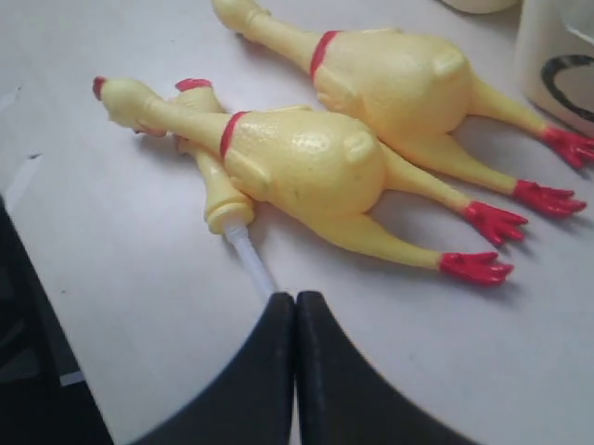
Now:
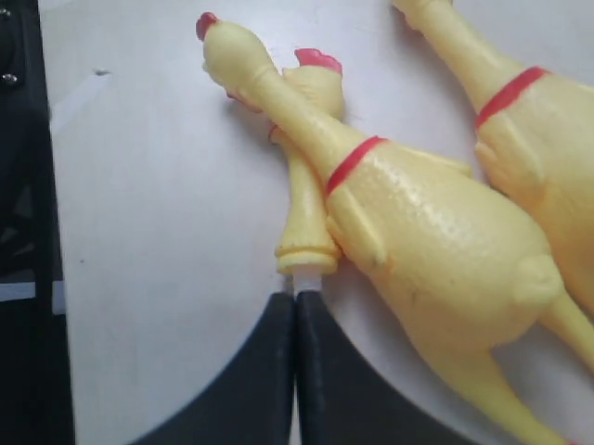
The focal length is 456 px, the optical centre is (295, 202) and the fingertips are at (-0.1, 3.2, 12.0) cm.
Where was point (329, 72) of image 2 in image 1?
[202, 88]
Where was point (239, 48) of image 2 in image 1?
[127, 91]
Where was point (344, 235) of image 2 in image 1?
[243, 181]
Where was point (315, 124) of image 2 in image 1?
[197, 119]
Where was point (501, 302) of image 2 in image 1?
[341, 167]
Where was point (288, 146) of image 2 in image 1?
[190, 148]
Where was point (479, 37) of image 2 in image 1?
[290, 26]
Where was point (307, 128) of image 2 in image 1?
[192, 123]
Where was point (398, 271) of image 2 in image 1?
[281, 182]
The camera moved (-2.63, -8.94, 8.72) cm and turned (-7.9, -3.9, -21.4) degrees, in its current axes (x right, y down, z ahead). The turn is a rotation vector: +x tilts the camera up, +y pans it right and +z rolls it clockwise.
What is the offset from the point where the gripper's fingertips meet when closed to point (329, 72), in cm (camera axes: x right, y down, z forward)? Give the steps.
Same point in image 1: (202, 88)
Lens distortion: small
With the camera's turn undone = (202, 88) rotated by (7.9, 3.9, 21.4) degrees = (291, -1)
Parallax in y = -1 - 72 = -73 px
Pixels from centre = -1 - 202 = -203 px
Depth = (focal length * move down - pixels from centre * move ahead) / parallax = (456 * (-8.94) - (-203) * 8.72) / (-73) = (-4076.64 - (-1770.16)) / (-73) = -2306.48 / (-73) = 31.6 cm
Right of the camera = (x - centre x) * depth / focal length = (329 - 295) * 31.6 / 456 = 2.4 cm
Down from the camera = (y - centre y) * depth / focal length = (72 - 202) * 31.6 / 456 = -9.0 cm
From the fingertips = (right, down, depth) - fingertips = (2.4, -9.0, 31.6) - (-0.1, 3.2, 12.0) = (2.5, -12.2, 19.6) cm
Between the fingers? no
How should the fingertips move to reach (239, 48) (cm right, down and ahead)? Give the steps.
Same point in image 1: (127, 91)
Lens distortion: small
With the camera's turn undone = (127, 91) rotated by (7.9, 3.9, 21.4) degrees = (218, -25)
Parallax in y = -25 - 48 = -73 px
Pixels from centre = -25 - 202 = -227 px
Depth = (focal length * move down - pixels from centre * move ahead) / parallax = (456 * (-8.94) - (-227) * 8.72) / (-73) = (-4076.64 - (-1979.44)) / (-73) = -2097.2 / (-73) = 28.7 cm
Right of the camera = (x - centre x) * depth / focal length = (239 - 295) * 28.7 / 456 = -3.5 cm
Down from the camera = (y - centre y) * depth / focal length = (48 - 202) * 28.7 / 456 = -9.7 cm
From the fingertips = (right, down, depth) - fingertips = (-3.5, -9.7, 28.7) - (-0.1, 3.2, 12.0) = (-3.4, -12.9, 16.7) cm
Between the fingers? no
